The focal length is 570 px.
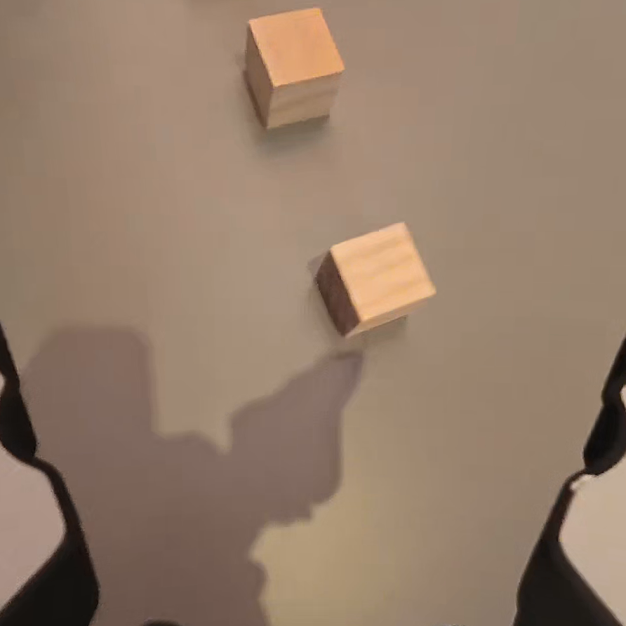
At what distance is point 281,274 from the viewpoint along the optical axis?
0.299 metres

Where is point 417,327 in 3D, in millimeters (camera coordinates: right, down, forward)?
(56, 9, 303)

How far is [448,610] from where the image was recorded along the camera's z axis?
0.265 meters

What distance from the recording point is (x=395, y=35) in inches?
13.81

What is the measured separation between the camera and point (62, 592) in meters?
0.066

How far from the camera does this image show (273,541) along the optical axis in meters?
0.261

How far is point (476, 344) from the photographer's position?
305 mm

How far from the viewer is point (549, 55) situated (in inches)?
14.42

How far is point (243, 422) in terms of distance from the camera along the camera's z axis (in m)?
0.274

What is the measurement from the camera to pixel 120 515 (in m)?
0.254
